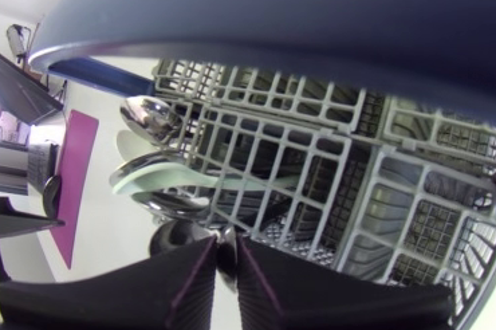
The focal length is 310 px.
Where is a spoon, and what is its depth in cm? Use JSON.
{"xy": [152, 118], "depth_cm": 16.7}
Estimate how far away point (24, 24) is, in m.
1.90
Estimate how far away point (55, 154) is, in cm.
78.4
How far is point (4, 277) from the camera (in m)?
0.17
